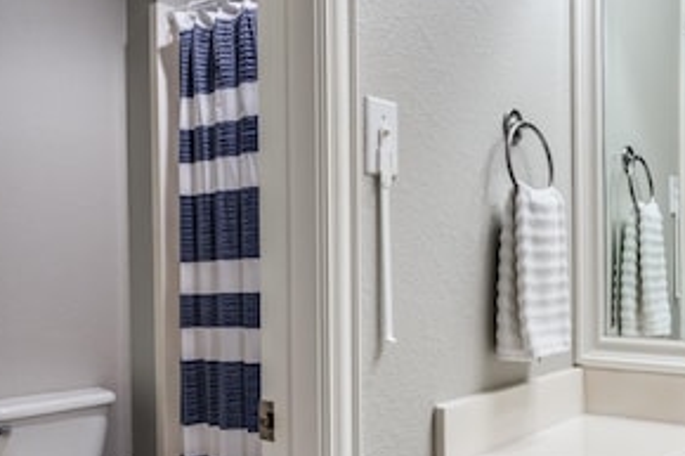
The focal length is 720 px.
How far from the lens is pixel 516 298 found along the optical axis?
4.16ft

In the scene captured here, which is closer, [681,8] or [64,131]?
[681,8]

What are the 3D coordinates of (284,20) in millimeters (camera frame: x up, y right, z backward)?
(298, -76, -1071)

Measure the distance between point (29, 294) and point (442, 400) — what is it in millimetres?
1688

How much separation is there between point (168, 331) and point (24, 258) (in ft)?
1.60

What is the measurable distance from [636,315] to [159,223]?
1631 mm

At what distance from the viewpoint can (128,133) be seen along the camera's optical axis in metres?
2.68

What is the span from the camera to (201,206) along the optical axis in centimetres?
237

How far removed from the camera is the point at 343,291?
1.02m

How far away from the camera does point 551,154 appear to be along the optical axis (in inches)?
58.4

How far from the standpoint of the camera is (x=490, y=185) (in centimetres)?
131

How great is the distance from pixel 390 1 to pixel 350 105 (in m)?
0.20

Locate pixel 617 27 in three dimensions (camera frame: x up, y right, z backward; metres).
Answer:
(0.45, 0.62, -1.56)

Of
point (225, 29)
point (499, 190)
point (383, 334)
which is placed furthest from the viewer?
point (225, 29)

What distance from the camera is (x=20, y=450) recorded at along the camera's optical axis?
87.3 inches

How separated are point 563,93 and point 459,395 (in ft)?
2.40

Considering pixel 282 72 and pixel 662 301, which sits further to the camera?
pixel 662 301

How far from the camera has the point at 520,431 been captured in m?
1.32

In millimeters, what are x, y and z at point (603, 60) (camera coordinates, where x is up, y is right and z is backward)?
(378, 591, -1558)

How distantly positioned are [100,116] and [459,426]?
189 centimetres

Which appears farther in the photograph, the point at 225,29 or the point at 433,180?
the point at 225,29

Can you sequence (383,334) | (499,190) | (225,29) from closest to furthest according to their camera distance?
(383,334) → (499,190) → (225,29)

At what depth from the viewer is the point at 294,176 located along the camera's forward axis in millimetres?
1049
